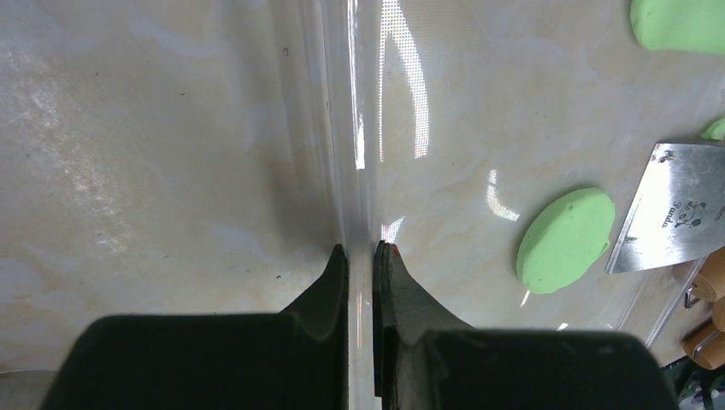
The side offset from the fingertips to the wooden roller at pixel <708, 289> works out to 24.3 cm right.
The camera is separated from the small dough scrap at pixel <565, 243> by 19.0 cm.
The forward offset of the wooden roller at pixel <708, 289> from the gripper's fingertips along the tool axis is 4.1 cm.
